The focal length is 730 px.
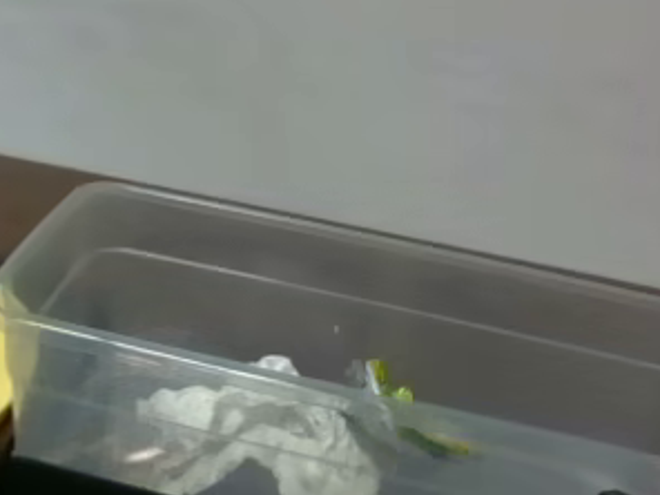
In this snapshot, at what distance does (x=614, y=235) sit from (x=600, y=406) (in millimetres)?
268

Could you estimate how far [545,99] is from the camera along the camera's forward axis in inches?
22.56

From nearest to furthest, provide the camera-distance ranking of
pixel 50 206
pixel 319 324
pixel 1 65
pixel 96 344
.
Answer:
pixel 96 344
pixel 319 324
pixel 50 206
pixel 1 65

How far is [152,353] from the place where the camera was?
238mm

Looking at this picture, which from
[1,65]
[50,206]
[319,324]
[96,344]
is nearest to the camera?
[96,344]

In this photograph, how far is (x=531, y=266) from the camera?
0.630 meters

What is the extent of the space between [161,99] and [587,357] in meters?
0.379

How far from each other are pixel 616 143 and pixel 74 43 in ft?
1.393

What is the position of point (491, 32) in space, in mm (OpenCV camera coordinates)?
(112, -153, 555)

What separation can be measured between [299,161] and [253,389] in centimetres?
37.7

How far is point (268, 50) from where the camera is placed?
1.855 ft

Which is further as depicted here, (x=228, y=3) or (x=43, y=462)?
(x=228, y=3)

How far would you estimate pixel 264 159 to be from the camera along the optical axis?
23.66 inches

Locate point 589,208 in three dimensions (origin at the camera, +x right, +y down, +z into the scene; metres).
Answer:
(0.199, -0.029, 0.608)

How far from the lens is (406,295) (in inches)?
14.19

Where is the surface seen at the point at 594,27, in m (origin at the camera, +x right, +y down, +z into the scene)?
(0.181, -0.153, 0.552)

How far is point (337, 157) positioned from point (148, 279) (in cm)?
27.8

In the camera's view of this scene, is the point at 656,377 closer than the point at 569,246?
Yes

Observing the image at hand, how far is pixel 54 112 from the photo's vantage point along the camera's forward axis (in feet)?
1.940

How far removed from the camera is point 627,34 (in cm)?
55.3

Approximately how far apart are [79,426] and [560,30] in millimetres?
447

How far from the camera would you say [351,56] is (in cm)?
56.5

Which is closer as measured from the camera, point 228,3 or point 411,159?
point 228,3
